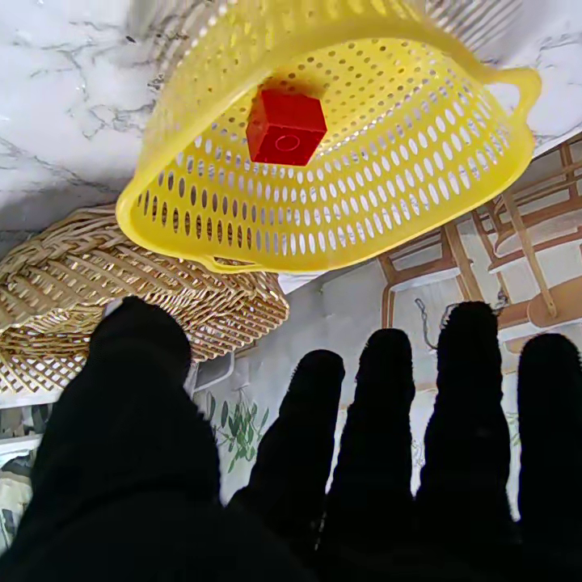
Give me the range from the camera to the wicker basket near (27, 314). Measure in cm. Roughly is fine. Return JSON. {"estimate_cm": 25}
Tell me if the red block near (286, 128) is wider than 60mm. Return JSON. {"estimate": false}
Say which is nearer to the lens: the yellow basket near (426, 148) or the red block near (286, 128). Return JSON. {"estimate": "red block"}
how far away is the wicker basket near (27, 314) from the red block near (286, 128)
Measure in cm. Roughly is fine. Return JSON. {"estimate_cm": 18}
